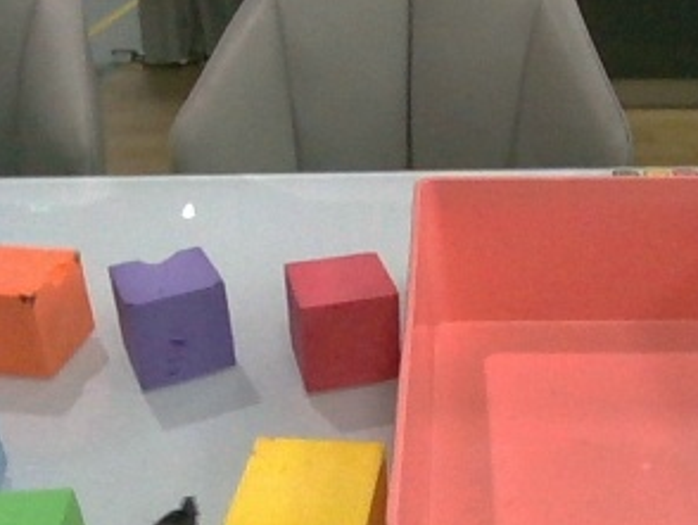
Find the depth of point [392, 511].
Close to 32.4 cm.

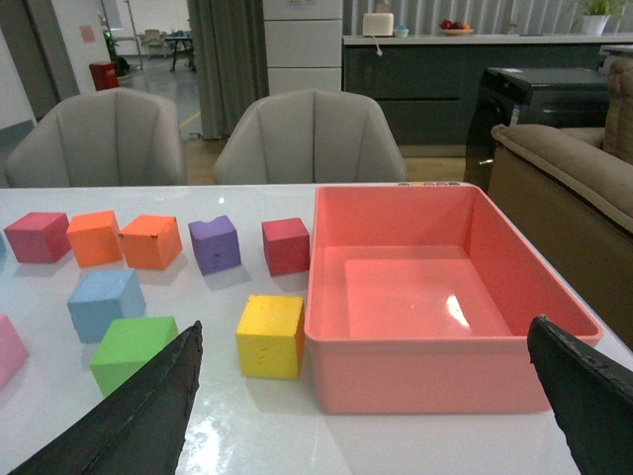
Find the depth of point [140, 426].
Close to 7.2 cm.

